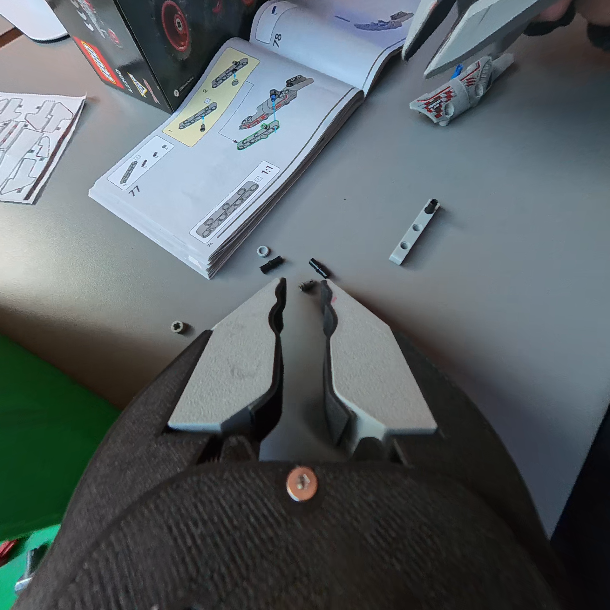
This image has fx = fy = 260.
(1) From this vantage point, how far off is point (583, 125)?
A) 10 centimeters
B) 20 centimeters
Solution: B) 20 centimeters
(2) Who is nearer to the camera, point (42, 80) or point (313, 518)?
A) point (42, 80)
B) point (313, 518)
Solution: B) point (313, 518)
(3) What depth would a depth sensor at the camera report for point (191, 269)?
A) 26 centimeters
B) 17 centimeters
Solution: B) 17 centimeters
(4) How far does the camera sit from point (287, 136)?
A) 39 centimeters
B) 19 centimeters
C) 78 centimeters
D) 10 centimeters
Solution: B) 19 centimeters
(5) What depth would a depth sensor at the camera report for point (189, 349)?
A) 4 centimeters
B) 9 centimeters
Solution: B) 9 centimeters
